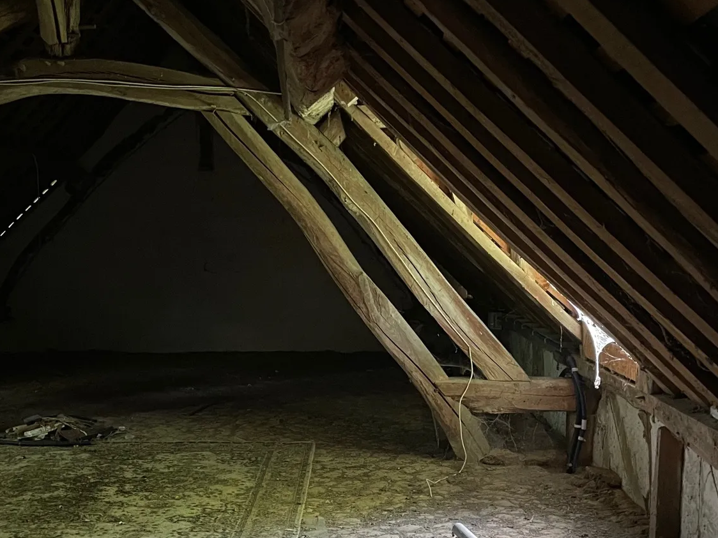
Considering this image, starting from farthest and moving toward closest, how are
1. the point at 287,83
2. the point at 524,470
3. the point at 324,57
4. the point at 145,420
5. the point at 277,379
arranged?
the point at 277,379, the point at 145,420, the point at 524,470, the point at 287,83, the point at 324,57

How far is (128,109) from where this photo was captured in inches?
377

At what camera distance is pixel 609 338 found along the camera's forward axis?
489 centimetres

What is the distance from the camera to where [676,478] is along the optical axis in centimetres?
375

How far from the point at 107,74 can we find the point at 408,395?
3.59m

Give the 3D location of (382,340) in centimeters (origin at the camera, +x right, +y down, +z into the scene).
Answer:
(13, 42, 521)

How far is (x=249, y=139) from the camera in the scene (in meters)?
5.20

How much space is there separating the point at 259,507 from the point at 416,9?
102 inches

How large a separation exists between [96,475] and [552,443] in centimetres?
288

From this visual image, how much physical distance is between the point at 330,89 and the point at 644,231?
5.91ft

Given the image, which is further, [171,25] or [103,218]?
[103,218]

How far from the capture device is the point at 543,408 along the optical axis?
5.07m

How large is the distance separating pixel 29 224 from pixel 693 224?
8780 mm

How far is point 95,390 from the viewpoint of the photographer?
7549 mm

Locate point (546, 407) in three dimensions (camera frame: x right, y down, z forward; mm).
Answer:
(1050, 780, 5044)

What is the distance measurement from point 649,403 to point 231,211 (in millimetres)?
6683

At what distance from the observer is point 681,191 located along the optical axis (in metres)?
1.80

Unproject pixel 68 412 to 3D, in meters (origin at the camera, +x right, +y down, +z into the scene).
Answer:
(-2.18, 1.07, 6.56)

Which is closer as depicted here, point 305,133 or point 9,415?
point 305,133

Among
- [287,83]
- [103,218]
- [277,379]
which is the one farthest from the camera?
[103,218]

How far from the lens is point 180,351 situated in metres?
9.95

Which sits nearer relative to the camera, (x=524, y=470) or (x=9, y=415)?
(x=524, y=470)

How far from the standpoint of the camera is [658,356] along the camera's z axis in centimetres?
337
